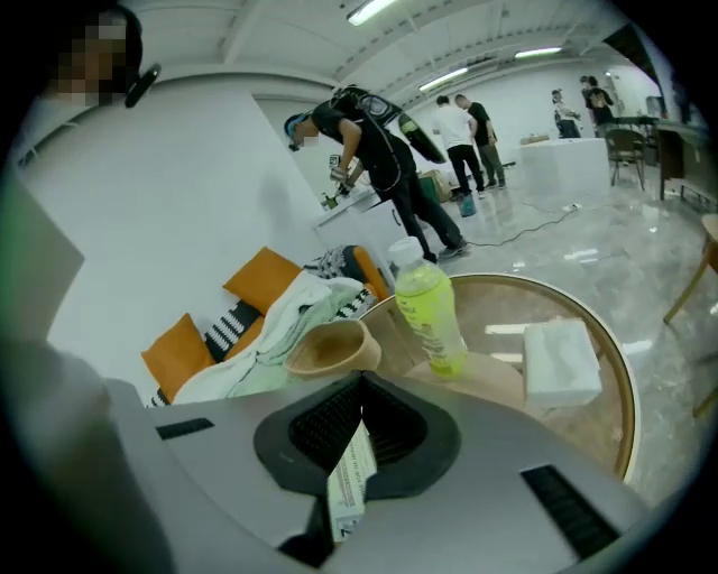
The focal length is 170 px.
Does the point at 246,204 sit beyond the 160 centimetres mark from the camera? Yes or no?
No
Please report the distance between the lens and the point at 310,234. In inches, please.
Approximately 55.5 inches
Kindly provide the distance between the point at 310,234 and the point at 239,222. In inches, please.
Approximately 22.9 inches
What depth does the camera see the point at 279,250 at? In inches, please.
Approximately 47.0 inches
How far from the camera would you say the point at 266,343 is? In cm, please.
Approximately 72.2 centimetres
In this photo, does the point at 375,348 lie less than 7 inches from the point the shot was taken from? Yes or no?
No
